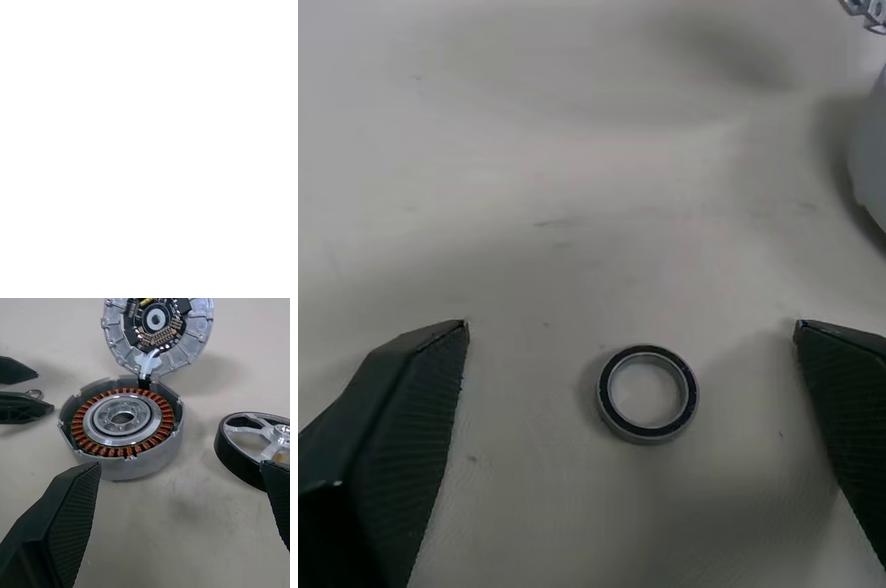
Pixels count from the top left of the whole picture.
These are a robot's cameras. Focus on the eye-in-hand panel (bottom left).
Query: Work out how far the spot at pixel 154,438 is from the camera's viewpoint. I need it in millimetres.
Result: 166 millimetres
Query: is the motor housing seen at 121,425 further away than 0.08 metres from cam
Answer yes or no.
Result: yes
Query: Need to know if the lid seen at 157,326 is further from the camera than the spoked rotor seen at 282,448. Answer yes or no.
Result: yes
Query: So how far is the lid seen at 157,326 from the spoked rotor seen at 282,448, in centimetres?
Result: 13.2 centimetres
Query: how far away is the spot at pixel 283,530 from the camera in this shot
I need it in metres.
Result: 0.082 metres
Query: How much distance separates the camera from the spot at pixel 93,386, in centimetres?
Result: 20.0 centimetres
